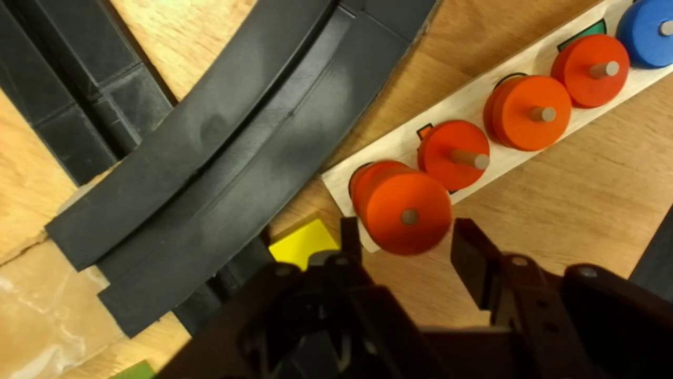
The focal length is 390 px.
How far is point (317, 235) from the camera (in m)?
0.210
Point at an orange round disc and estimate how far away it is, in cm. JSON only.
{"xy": [536, 91], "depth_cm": 18.8}
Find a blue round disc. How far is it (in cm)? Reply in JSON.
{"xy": [648, 45], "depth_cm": 19.8}
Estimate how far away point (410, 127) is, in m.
0.206
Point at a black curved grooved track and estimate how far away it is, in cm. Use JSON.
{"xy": [263, 53], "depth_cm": 16.4}
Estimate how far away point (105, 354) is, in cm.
23.1
